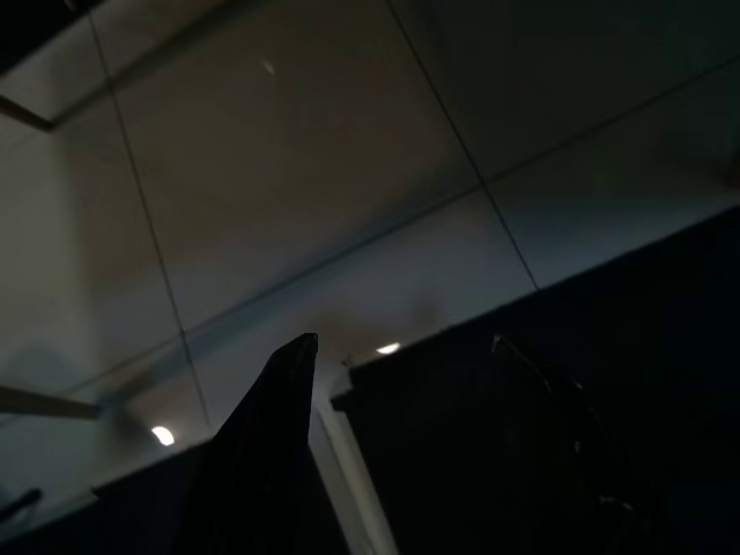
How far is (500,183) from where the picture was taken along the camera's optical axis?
635 millimetres

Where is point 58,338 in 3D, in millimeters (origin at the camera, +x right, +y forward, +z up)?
(-549, 818, -113)

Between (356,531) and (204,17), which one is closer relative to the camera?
(356,531)

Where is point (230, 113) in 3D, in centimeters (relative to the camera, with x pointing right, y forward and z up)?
(-24.5, 80.9, 27.3)

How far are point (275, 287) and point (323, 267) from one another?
0.082m

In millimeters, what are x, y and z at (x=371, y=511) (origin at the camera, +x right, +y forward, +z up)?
(-3, 550, -278)

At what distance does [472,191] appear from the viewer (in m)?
0.645

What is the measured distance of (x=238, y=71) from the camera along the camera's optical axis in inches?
32.19

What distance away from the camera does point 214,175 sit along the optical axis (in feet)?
2.620

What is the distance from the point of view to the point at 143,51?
2.831ft

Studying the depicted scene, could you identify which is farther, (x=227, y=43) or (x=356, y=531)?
(x=227, y=43)

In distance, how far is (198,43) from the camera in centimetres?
84.0

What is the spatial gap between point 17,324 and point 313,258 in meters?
0.582

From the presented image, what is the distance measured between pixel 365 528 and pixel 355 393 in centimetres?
15.5

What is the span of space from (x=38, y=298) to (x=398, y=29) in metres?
0.780

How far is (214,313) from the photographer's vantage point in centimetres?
74.1

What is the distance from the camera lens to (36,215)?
87.5 centimetres

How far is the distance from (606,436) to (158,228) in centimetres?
83.7

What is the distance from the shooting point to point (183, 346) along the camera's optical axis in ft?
2.439

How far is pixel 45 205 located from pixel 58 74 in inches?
10.16

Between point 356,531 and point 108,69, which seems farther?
point 108,69
